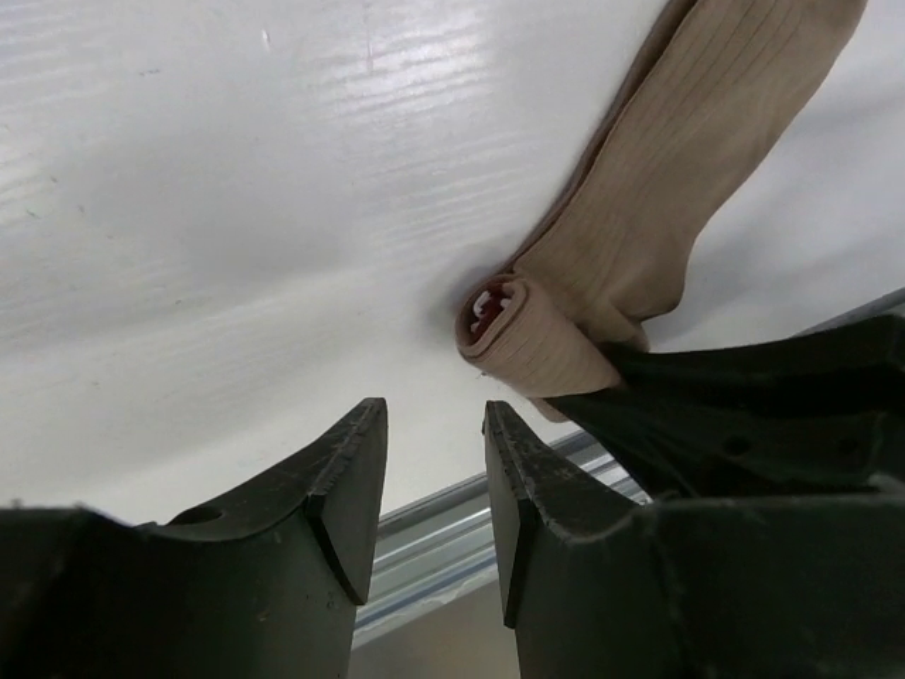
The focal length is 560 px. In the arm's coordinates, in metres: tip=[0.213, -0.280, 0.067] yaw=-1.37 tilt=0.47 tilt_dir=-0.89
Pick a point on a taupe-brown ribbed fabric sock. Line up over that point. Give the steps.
Taupe-brown ribbed fabric sock: pixel (724, 71)
Where the gripper would land: (371, 301)
Error right in the image ≈ 0.124 m
Error up in the image ≈ 0.063 m
Image right, in the arm's axes = (cos(yaw), sin(yaw)) = (cos(-1.37), sin(-1.37)) = (0.199, -0.980)
Image up, in the arm's axes = (-sin(yaw), cos(yaw)) = (0.980, 0.199)
Move = error right × image right + error up × image up = 0.124 × (0.199, -0.980) + 0.063 × (0.980, 0.199) = (0.086, -0.109) m
Goal = tip + move = (0.213, -0.280) + (0.086, -0.109) = (0.299, -0.389) m
Length of the move = √(0.086² + (-0.109)²) = 0.139 m
Lined up to begin with (within 0.02 m)? 0.139 ≥ 0.02, so no
